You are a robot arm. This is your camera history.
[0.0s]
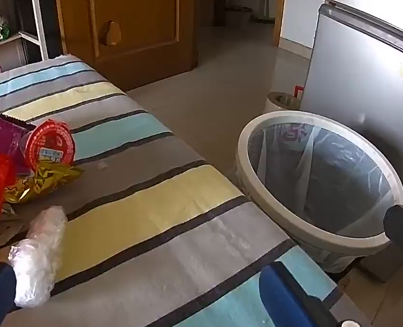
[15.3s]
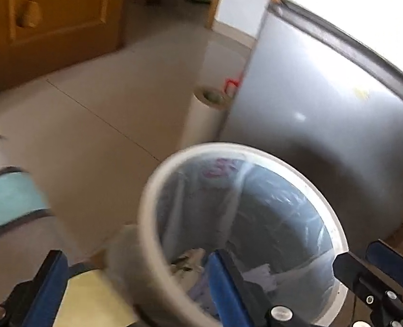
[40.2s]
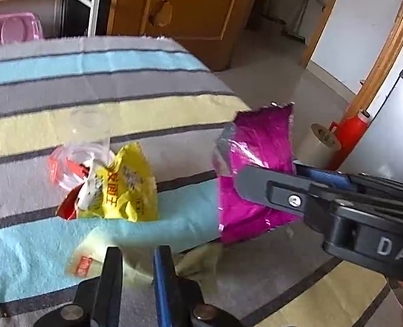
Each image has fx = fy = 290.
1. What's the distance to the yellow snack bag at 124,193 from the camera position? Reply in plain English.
The range from the camera to the yellow snack bag at 124,193 is 15.4 cm.
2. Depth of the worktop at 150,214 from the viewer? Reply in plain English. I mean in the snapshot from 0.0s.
From where the picture was taken, the worktop at 150,214 is about 20.5 cm away.
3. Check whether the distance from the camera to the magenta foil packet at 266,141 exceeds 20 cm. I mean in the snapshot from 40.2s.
No
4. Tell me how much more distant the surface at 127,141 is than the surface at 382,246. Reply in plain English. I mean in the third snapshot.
The additional distance from the camera to the surface at 127,141, beyond the surface at 382,246, is 13.7 cm.
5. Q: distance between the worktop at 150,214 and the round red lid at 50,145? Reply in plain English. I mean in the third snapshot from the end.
Straight-line distance, the worktop at 150,214 to the round red lid at 50,145: 9.8 cm.
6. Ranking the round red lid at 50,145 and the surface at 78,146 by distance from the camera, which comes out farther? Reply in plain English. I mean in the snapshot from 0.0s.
Of the round red lid at 50,145 and the surface at 78,146, the one sitting further away is the surface at 78,146.
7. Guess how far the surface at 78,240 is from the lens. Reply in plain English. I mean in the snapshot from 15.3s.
Measured from the camera, the surface at 78,240 is 70.4 cm away.
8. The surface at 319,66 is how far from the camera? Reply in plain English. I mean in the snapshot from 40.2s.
The distance between the lens and the surface at 319,66 is 235.7 cm.
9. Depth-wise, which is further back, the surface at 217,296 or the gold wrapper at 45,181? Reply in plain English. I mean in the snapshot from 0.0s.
Of the surface at 217,296 and the gold wrapper at 45,181, the one farther from the camera is the gold wrapper at 45,181.
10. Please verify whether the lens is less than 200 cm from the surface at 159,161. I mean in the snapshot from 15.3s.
Yes
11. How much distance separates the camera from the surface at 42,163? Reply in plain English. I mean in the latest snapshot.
From the lens, the surface at 42,163 is about 17.5 cm away.
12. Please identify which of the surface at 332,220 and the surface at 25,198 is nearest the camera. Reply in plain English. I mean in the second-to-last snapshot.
The surface at 332,220 and the surface at 25,198 differ in depth, and the closer of them is the surface at 25,198.
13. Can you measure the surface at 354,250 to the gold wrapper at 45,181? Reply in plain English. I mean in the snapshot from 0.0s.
Measured point to point, the surface at 354,250 and the gold wrapper at 45,181 are 28.5 cm apart.
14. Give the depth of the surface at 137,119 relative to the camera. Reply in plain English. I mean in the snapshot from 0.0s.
Seen from the camera, the surface at 137,119 lies at a depth of 30.0 cm.
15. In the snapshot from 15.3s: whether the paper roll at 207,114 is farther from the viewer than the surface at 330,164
Yes
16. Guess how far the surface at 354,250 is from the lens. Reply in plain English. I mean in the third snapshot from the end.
The depth of the surface at 354,250 is 25.7 cm.
